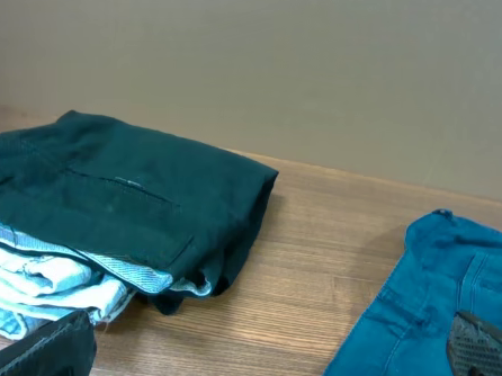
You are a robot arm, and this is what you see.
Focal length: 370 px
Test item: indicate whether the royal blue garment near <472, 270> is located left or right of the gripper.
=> right
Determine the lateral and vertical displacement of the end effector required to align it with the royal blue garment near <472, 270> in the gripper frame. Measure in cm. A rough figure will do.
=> 22 centimeters right, 17 centimeters down
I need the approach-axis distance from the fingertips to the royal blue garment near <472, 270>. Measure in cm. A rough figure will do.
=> 25 centimeters
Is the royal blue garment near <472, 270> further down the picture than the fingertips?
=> no
